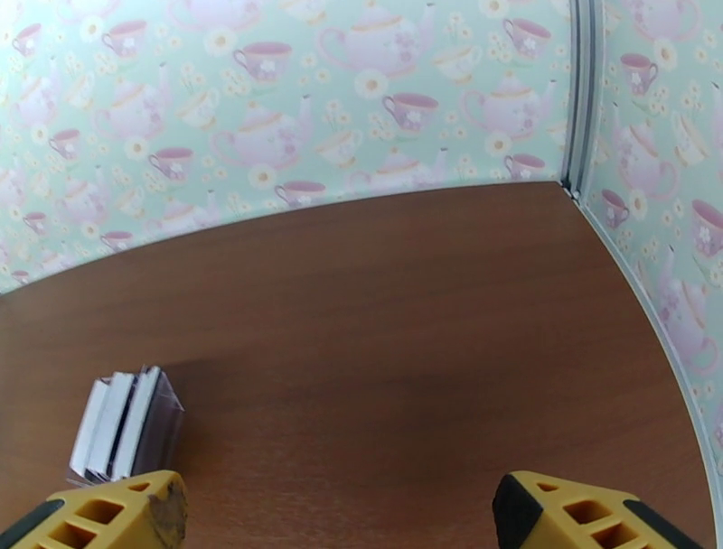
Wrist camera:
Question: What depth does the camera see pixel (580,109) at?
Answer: about 377 millimetres

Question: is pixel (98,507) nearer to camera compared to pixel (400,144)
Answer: yes

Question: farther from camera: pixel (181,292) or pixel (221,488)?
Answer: pixel (181,292)

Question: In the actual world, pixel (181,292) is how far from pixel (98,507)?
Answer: about 368 millimetres

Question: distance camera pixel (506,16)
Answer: about 324 millimetres

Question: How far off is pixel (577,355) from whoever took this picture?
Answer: about 282 millimetres

